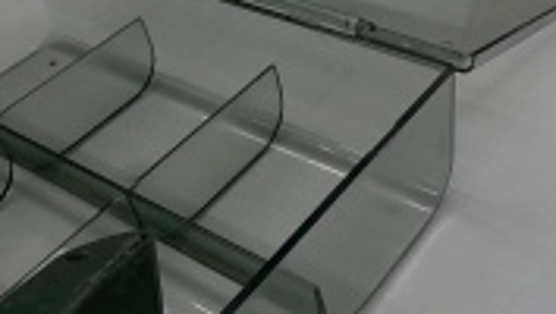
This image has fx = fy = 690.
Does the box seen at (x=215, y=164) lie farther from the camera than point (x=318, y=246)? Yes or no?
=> Yes
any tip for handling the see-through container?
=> hold it gently and mind the hinged lid
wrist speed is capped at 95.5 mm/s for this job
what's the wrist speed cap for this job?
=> 95.5 mm/s
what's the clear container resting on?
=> the clear container is sitting on a plain pale surface.
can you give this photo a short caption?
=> open clear plastic case with dividers
